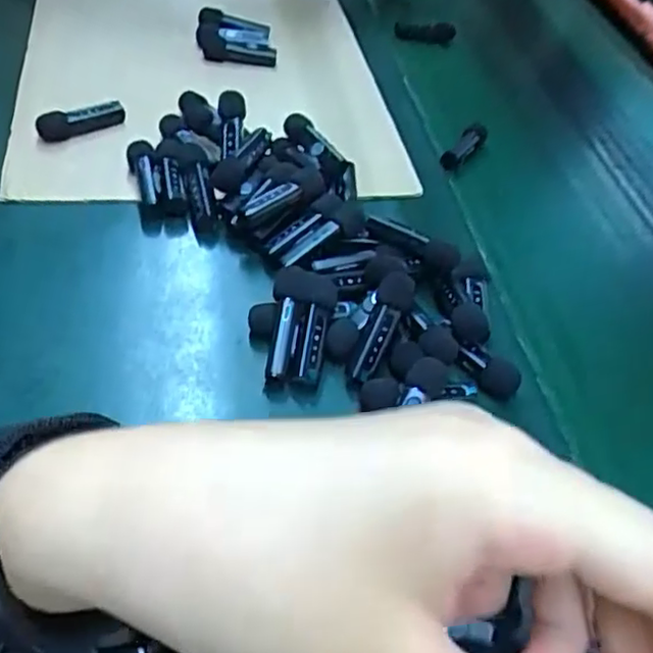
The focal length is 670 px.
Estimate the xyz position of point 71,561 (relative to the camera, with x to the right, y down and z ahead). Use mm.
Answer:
(-45, 42, 118)

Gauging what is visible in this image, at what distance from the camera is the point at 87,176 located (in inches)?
18.46

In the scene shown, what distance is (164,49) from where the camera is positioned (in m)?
0.639

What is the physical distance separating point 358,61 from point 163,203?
0.252 meters

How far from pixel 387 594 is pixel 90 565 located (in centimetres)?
5.2

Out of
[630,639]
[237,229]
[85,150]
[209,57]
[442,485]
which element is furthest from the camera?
[209,57]

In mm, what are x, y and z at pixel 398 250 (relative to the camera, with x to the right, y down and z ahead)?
(47, -50, 434)

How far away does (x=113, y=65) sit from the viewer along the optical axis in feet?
2.251

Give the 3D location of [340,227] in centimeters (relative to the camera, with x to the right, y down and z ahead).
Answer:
(0.9, -6.4, 43.0)

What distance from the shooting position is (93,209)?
17.88 inches

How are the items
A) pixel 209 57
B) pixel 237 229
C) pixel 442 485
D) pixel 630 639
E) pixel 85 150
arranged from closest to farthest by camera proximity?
pixel 442 485 → pixel 630 639 → pixel 237 229 → pixel 85 150 → pixel 209 57

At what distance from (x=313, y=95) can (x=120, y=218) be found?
0.249m

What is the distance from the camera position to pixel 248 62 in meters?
0.602

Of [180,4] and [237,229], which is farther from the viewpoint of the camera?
[180,4]

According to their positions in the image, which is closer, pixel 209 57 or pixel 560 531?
pixel 560 531

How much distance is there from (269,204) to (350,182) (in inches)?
2.88

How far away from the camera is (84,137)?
495mm

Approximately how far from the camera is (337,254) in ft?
1.430

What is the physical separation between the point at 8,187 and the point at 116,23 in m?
0.306

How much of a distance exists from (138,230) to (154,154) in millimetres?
56

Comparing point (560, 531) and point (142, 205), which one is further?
point (142, 205)

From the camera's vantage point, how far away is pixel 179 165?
0.465 metres

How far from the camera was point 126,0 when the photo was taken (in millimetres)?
664
